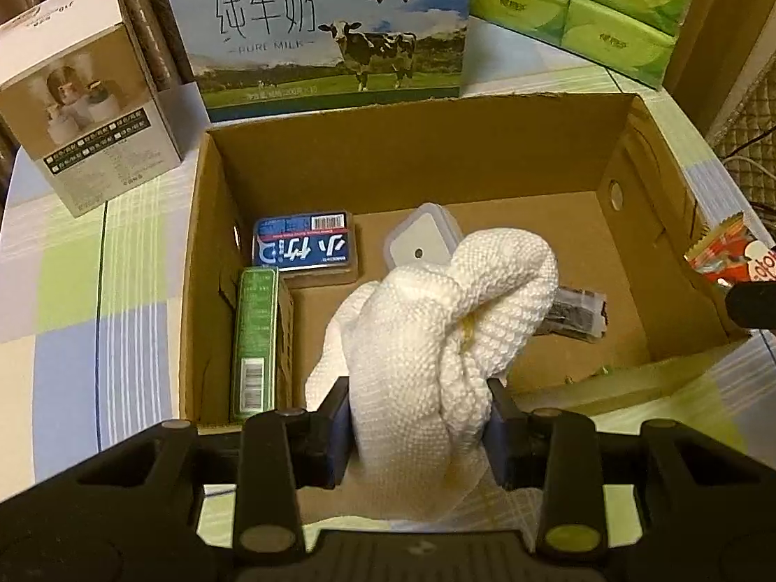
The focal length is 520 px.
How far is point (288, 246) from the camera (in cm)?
40.3
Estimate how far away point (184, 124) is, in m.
0.510
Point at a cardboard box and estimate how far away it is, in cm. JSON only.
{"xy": [71, 87], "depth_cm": 34.2}
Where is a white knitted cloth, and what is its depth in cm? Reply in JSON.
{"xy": [417, 341], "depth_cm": 12.2}
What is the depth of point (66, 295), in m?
0.407
